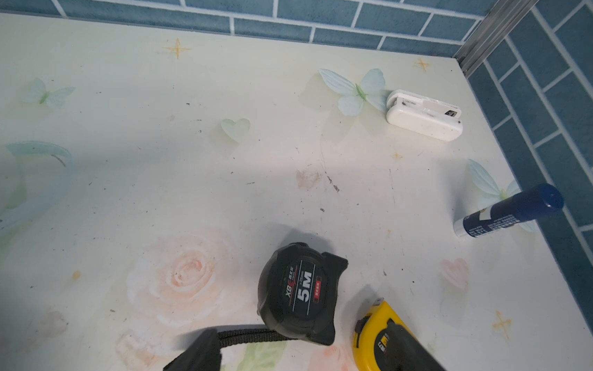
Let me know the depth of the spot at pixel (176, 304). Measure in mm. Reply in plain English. Along the camera's viewing axis, the spot at pixel (176, 304) is 199 millimetres out.
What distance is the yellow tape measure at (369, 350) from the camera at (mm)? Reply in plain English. The yellow tape measure at (369, 350) is at a depth of 187 millimetres.
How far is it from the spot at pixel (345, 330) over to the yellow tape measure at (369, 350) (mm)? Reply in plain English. The spot at pixel (345, 330) and the yellow tape measure at (369, 350) are 32 millimetres apart.
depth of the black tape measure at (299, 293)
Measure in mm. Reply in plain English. In camera coordinates, the black tape measure at (299, 293) has a depth of 183 millimetres.
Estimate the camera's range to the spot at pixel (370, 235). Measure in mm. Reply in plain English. The range from the camera to the spot at pixel (370, 235) is 262 millimetres.
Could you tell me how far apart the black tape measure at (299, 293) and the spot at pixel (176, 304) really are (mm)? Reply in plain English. The segment joining the black tape measure at (299, 293) and the spot at pixel (176, 304) has a length of 110 millimetres.
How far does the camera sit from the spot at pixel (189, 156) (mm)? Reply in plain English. The spot at pixel (189, 156) appears at a camera distance of 261 millimetres.
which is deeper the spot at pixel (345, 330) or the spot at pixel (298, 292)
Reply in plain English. Ranking the spot at pixel (345, 330) and the spot at pixel (298, 292) by depth, the farther comes out as the spot at pixel (345, 330).
